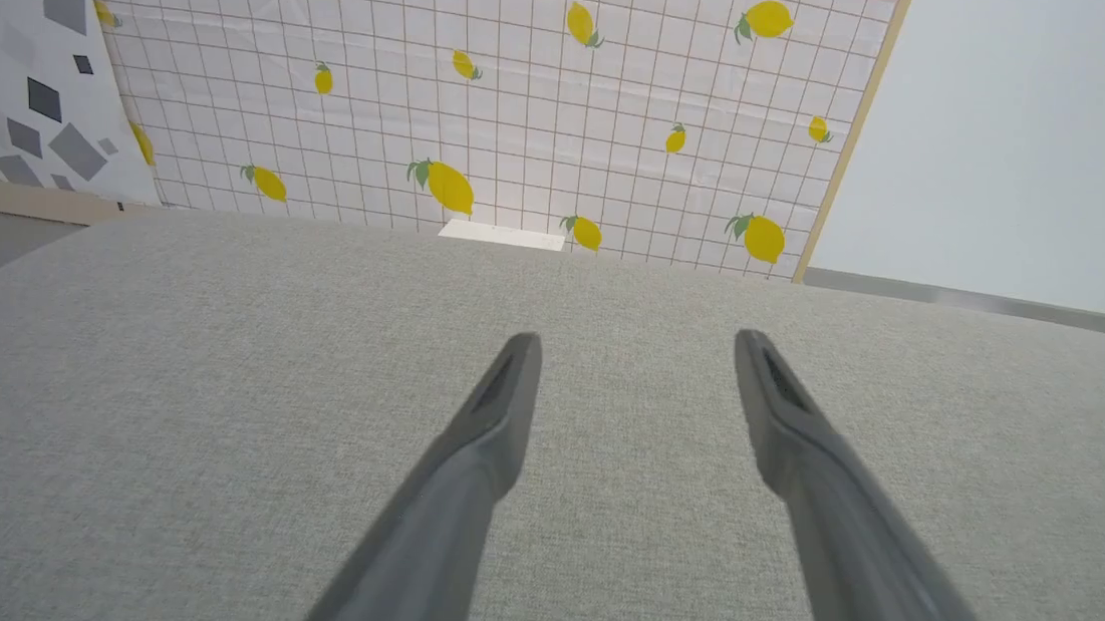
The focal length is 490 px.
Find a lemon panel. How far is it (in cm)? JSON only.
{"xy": [480, 89], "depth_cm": 79.5}
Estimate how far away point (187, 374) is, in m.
0.238
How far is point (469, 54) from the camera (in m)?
0.766
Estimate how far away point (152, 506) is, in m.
0.180
